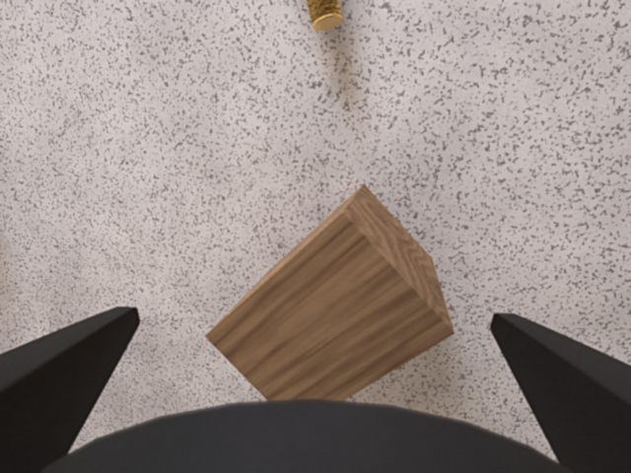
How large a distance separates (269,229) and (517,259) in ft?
0.37

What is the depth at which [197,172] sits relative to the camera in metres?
0.16

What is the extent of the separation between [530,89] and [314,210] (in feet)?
0.32

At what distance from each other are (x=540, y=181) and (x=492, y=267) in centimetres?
3.9

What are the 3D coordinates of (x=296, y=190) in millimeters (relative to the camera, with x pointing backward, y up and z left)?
(-151, 22, 9)

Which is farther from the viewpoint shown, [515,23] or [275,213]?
[275,213]

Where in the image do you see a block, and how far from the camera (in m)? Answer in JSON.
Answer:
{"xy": [337, 308], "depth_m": 0.095}

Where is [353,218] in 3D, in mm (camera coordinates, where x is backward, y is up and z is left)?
(-90, 5, -11)

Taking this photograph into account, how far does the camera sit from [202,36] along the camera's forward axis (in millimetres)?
141

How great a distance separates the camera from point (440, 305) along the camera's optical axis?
3.81 inches

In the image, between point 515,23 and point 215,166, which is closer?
point 515,23

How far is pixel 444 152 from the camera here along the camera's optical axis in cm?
13.1

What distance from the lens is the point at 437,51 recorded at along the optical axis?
12.2 centimetres

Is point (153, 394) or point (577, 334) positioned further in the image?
point (153, 394)

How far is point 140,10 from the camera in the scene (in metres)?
0.14

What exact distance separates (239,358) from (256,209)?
0.242ft

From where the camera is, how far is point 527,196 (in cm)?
12.9

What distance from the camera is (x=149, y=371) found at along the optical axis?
20.9 centimetres
